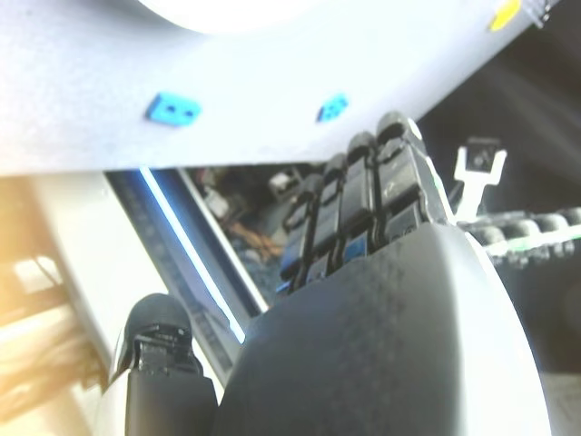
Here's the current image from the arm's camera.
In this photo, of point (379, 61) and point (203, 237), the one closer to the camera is point (379, 61).
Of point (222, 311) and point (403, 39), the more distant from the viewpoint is point (222, 311).
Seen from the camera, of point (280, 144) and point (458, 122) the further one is point (458, 122).
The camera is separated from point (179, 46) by 23.0 centimetres.
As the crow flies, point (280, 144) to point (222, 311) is 30.7 centimetres.
